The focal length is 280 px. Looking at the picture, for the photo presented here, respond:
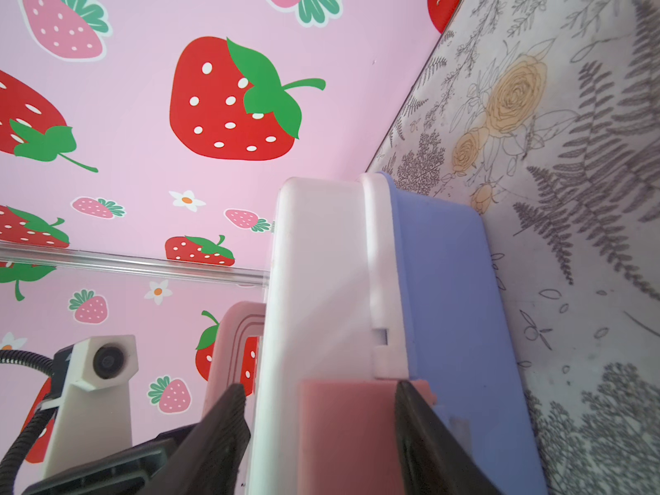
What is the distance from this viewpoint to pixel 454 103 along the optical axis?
0.219 meters

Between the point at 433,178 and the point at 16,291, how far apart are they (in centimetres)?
91.6

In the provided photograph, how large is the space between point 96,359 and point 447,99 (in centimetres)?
31.6

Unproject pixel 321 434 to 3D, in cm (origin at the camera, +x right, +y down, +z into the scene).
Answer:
(-0.3, 5.9, 9.5)

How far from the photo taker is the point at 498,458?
0.409ft

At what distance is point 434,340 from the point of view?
0.131 m

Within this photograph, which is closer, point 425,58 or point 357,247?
point 357,247

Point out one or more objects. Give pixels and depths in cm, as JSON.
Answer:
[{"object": "pink latch", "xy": [339, 432], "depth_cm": 9.6}]

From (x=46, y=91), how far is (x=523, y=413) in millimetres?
551

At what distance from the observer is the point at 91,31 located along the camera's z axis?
0.903ft

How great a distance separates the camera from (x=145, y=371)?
0.634 meters

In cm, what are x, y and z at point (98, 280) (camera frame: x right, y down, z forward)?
(-58.5, 7.8, 67.9)

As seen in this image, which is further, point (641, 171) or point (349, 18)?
point (349, 18)

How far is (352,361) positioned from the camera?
115 millimetres

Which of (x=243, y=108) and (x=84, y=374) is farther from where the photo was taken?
(x=243, y=108)

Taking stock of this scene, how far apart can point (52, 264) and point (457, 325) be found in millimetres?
917

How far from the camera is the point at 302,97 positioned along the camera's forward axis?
1.116ft

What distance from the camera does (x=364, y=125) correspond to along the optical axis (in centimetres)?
37.3
